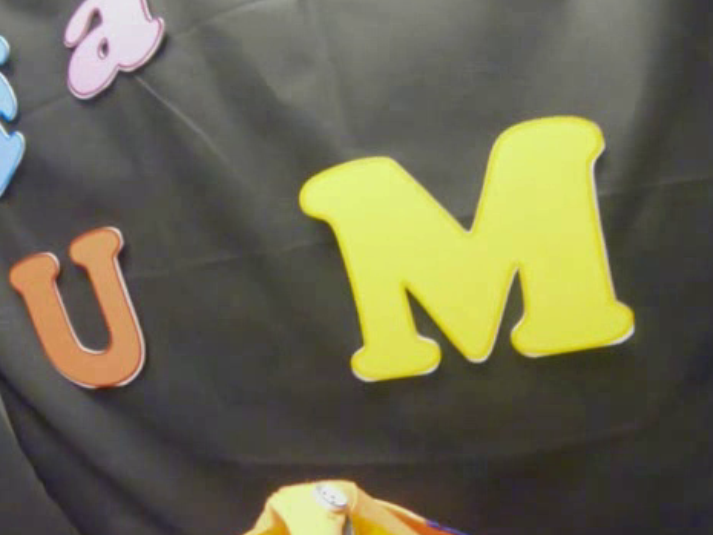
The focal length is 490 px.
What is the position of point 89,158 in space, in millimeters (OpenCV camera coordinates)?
(-389, -198, 641)

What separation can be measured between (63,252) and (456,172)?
0.600 meters

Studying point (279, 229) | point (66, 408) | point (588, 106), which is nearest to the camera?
point (588, 106)

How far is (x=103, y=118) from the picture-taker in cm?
61.8

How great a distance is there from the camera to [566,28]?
44.5 cm

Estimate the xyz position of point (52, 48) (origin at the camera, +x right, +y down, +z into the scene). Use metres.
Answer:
(-0.480, -0.435, 0.615)

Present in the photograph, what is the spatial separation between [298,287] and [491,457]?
0.365 metres

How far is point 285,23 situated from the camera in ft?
1.682

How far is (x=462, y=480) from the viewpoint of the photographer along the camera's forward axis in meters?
0.618

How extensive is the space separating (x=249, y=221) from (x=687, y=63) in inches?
22.90

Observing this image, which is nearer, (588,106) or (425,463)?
(588,106)

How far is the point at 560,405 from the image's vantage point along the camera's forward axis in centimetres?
56.2

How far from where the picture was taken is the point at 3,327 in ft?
2.443

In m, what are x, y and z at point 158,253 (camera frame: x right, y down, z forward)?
(-0.271, -0.027, 0.646)

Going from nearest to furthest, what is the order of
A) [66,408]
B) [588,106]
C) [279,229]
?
[588,106] < [279,229] < [66,408]

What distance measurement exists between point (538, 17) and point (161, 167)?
51.3 centimetres

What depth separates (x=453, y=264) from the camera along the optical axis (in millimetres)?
537

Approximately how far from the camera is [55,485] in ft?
2.599

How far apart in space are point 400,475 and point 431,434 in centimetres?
9.6

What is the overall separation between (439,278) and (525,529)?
1.560 feet

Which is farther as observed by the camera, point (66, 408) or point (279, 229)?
point (66, 408)

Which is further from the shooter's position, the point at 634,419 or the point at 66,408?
the point at 66,408

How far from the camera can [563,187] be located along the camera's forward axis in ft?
1.608
